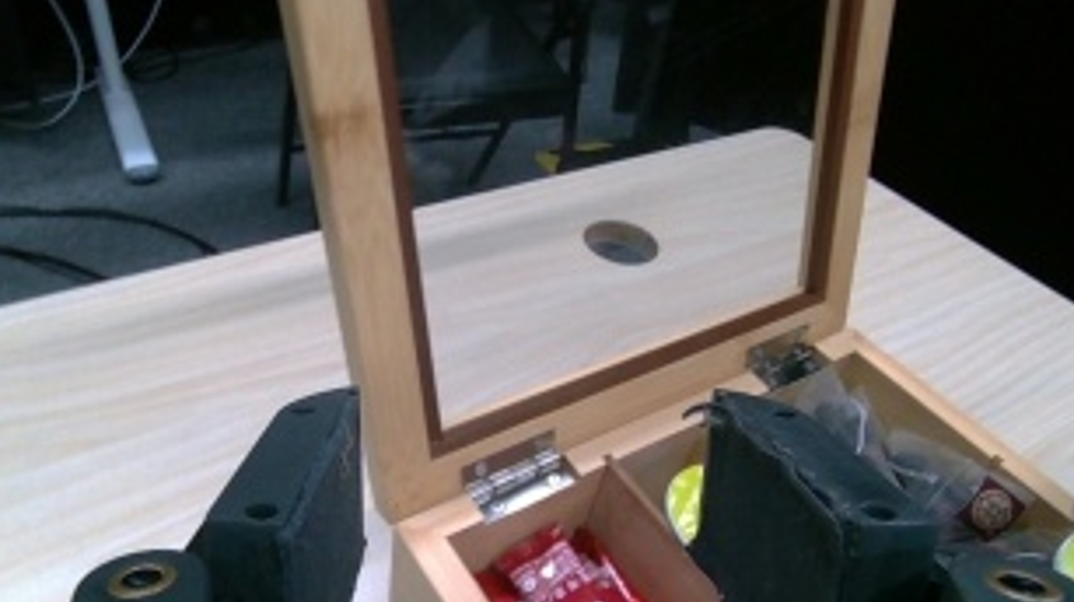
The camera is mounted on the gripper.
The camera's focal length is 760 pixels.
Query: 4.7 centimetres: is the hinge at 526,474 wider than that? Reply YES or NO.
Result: NO
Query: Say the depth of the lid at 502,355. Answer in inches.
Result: 9.7
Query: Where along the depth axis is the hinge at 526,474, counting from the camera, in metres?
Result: 0.260
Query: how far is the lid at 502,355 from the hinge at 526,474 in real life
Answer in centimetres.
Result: 4.3
